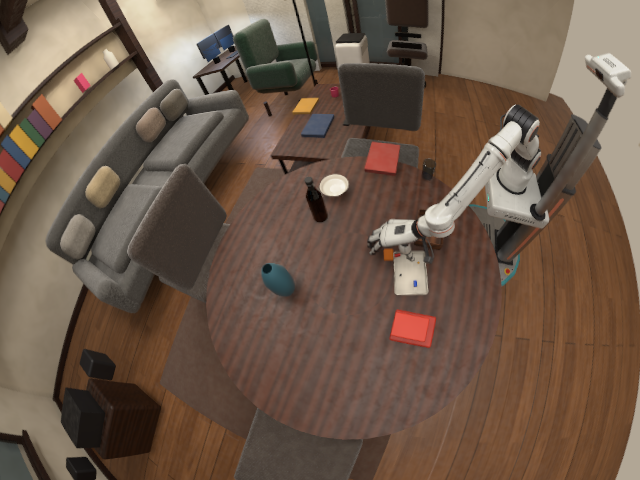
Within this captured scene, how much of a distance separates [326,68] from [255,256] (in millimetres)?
3810

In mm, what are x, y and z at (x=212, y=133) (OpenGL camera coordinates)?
(-1027, 1017, -2088)

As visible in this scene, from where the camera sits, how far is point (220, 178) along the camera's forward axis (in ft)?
8.40

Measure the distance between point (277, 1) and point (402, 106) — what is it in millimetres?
3068

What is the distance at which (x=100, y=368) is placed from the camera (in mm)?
1015

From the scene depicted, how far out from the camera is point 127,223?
1.59 metres

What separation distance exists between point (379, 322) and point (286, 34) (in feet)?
13.34

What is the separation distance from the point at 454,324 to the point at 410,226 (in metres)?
0.42

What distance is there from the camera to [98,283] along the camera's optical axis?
127.9 centimetres

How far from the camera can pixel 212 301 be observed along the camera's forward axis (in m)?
1.04

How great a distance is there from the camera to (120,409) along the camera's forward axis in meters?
1.06

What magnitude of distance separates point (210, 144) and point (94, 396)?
237.4 centimetres

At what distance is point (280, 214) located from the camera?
1.20 metres

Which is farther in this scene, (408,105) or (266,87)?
(266,87)

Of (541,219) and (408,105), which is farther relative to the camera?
(408,105)

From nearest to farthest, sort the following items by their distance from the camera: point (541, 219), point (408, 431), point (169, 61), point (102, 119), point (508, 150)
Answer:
1. point (508, 150)
2. point (541, 219)
3. point (408, 431)
4. point (102, 119)
5. point (169, 61)

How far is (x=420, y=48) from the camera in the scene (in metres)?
2.15

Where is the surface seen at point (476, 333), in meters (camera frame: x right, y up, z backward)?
(0.592, -0.354, -0.771)

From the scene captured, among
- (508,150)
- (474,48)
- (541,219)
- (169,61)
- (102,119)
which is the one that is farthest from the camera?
(169,61)

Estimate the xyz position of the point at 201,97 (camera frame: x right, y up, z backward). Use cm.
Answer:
(-132.6, 159.4, -226.4)

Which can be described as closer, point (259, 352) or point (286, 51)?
point (259, 352)

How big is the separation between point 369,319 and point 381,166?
74.8 centimetres

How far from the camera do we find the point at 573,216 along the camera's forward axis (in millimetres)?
1542
